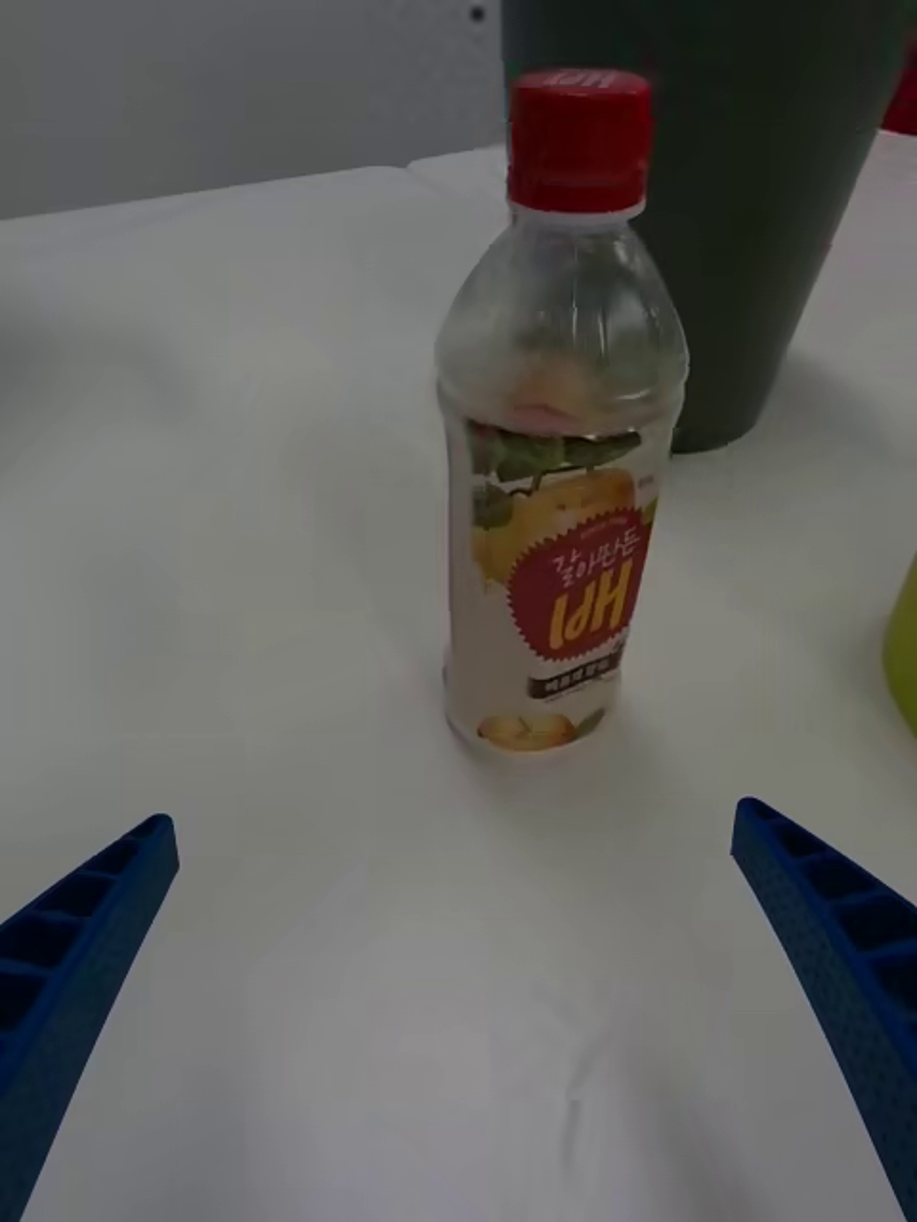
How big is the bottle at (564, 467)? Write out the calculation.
Actual size ≈ 19.6 cm
Edge pixels: (553, 72), (572, 741)
Size in the image = √((572 - 553)² + (741 - 72)²) = 669 px
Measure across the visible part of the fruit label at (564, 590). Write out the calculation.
Actual size ≈ 5.7 cm
Edge pixels: (450, 580), (634, 597)
Size in the image = √((634 - 450)² + (597 - 580)²) = 185 px
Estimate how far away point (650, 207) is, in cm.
32.9
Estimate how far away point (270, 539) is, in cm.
37.3
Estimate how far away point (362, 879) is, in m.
0.242
